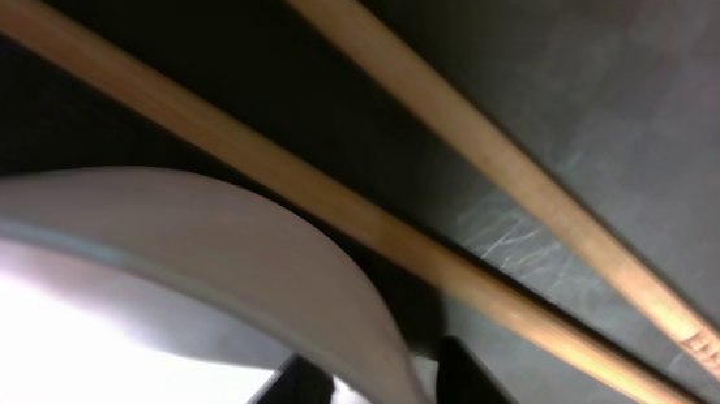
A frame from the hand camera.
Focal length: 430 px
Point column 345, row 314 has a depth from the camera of 69 mm.
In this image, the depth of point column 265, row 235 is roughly 71 mm.
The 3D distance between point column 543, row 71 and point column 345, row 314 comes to 53 mm.
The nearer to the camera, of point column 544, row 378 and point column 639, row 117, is point column 639, row 117.
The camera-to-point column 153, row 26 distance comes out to 72 mm.
